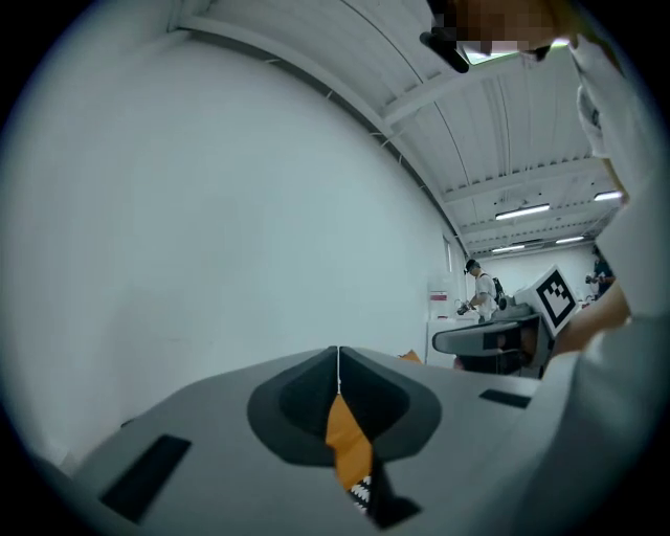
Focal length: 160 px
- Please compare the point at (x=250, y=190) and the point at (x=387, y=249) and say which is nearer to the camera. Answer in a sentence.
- Of the two, the point at (x=250, y=190) and the point at (x=387, y=249), the one nearest the camera is the point at (x=250, y=190).
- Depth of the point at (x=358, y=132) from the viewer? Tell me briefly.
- The point at (x=358, y=132) is at a depth of 1191 mm.
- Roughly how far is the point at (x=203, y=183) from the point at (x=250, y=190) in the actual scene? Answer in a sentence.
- The distance separating the point at (x=203, y=183) and the point at (x=250, y=190) is roughly 186 mm.
